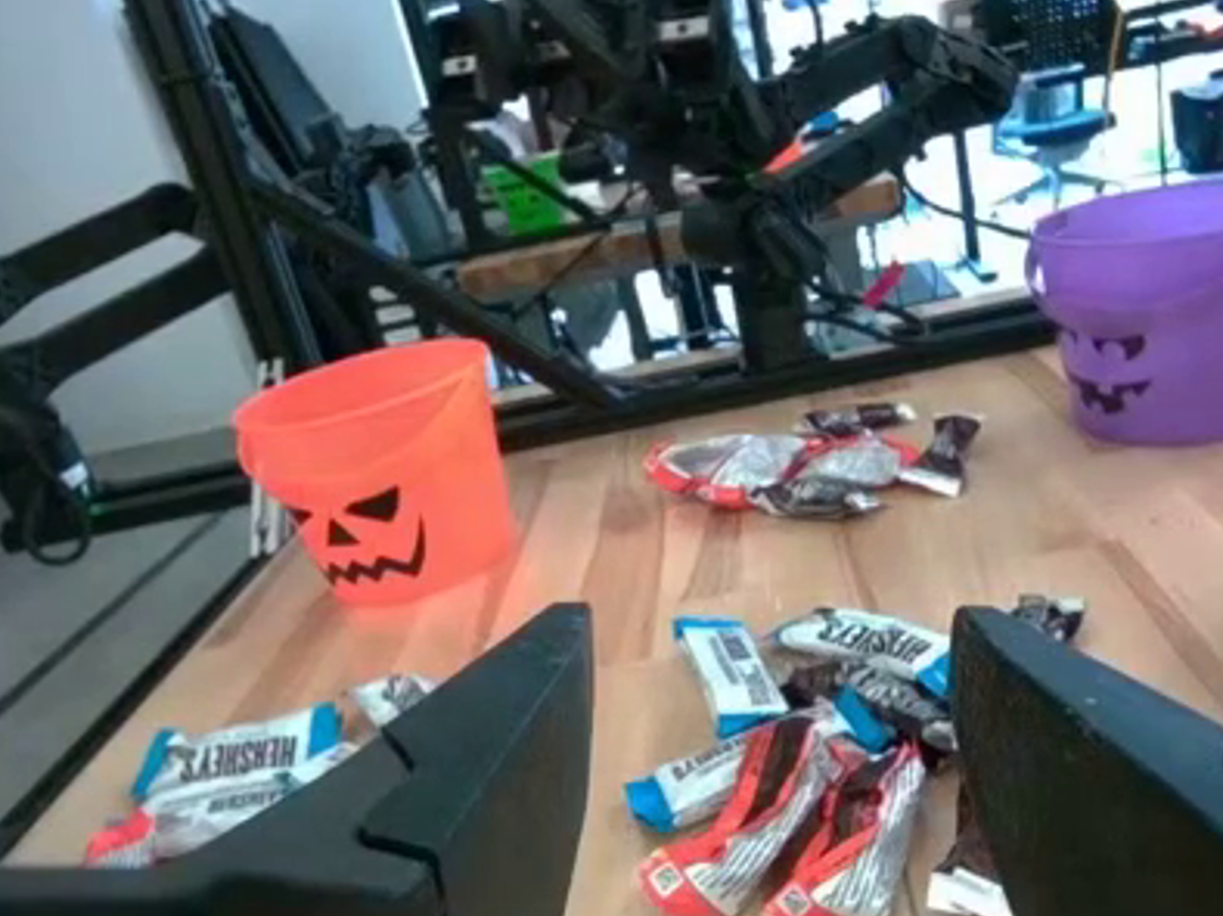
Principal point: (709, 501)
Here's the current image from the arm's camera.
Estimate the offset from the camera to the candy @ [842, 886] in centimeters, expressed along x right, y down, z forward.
(3.9, 11.4, 29.1)
